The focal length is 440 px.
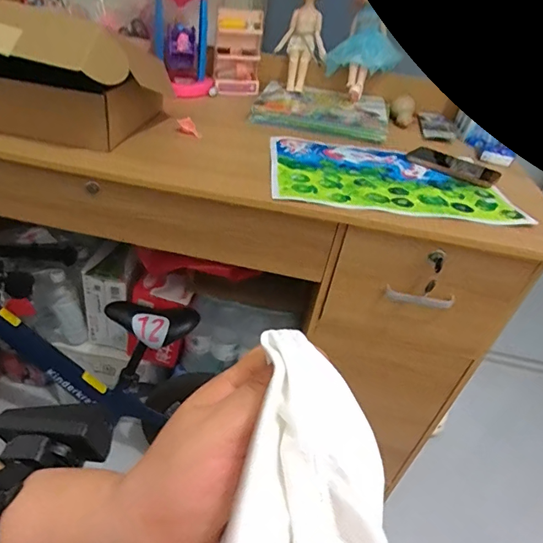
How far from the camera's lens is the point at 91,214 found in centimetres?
72.0

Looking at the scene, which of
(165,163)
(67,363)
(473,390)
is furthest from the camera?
(473,390)

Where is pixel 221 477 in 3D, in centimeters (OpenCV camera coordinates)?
(-2.1, 8.5, 17.0)

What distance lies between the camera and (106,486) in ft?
0.63

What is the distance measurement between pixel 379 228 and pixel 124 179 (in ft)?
1.22

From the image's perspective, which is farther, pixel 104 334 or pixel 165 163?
pixel 104 334

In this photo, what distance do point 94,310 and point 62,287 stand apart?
8.5 centimetres

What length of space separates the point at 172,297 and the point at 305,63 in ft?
2.01

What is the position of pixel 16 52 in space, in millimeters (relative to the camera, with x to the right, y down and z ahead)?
(-333, -283, 574)

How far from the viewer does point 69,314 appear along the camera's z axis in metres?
0.96

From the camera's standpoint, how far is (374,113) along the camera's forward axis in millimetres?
980

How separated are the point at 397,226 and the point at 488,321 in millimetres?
226

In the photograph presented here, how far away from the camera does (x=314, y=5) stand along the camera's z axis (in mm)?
1053

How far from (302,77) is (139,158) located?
1.780 feet

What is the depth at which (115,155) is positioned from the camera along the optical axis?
68.0 centimetres

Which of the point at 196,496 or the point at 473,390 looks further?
the point at 473,390

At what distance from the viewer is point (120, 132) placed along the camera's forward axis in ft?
2.38

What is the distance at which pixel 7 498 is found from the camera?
7.73 inches

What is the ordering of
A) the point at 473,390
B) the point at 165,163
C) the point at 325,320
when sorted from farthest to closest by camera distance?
the point at 473,390, the point at 325,320, the point at 165,163

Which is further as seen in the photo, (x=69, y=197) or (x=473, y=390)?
(x=473, y=390)

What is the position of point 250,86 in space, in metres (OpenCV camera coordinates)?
(-0.056, -0.433, 1.101)

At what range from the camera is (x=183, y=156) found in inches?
28.64

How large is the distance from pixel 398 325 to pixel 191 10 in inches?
32.33
